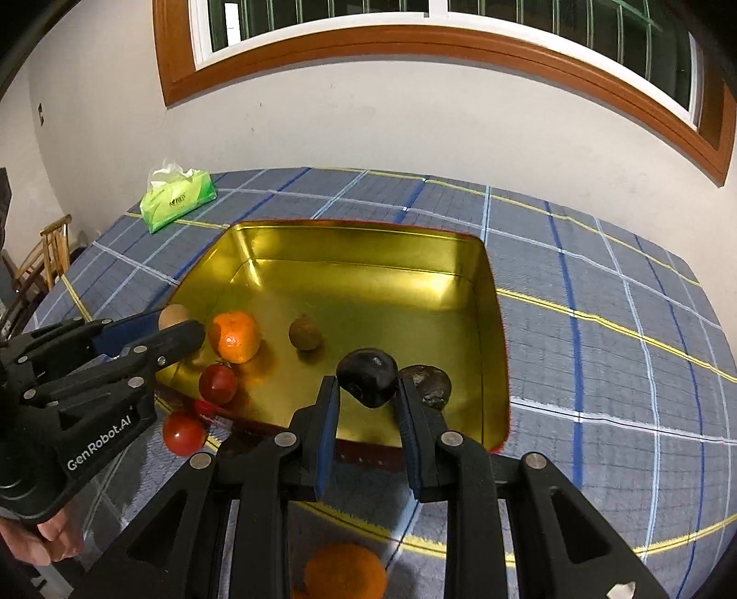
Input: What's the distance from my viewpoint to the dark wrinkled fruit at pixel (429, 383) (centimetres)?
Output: 15.8 cm
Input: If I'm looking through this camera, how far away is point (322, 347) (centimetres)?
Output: 21.1 cm
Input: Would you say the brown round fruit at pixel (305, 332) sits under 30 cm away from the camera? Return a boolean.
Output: true
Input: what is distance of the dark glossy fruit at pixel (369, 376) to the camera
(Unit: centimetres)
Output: 11.3 cm
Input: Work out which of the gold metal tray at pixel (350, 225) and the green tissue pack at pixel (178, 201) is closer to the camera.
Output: the gold metal tray
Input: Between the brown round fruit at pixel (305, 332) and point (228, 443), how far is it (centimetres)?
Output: 9.6 cm
